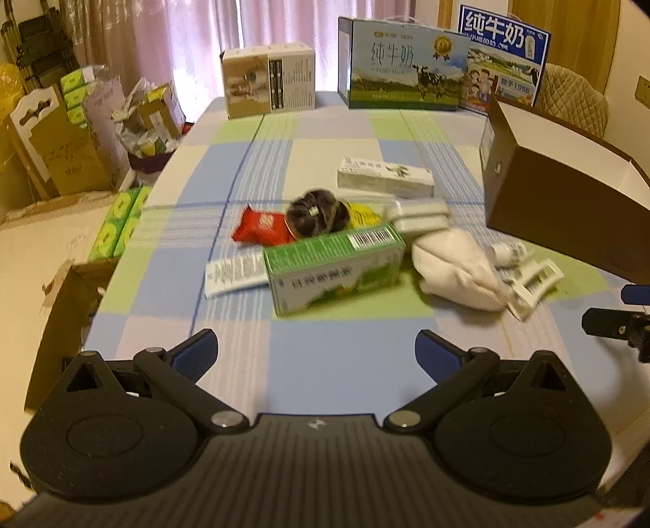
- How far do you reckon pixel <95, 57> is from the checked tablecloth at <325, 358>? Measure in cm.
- ~190.3 cm
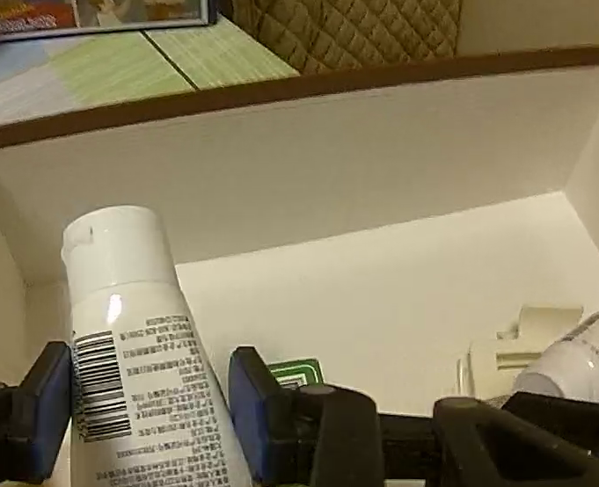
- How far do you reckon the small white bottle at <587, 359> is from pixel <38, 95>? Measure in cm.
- ~39.1 cm
